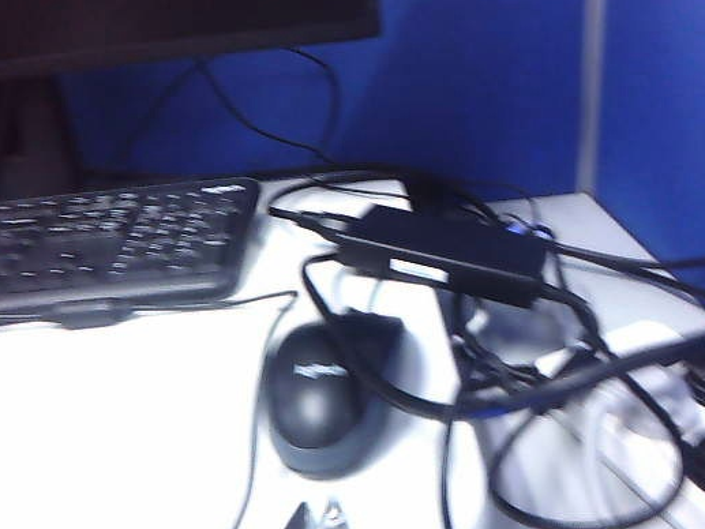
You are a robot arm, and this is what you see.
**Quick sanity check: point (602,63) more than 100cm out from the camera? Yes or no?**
No.

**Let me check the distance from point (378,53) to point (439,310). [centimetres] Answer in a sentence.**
The actual distance between point (378,53) and point (439,310) is close to 32.1cm.

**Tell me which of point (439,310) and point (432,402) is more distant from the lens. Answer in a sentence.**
For point (439,310) versus point (432,402), the deeper object is point (439,310).

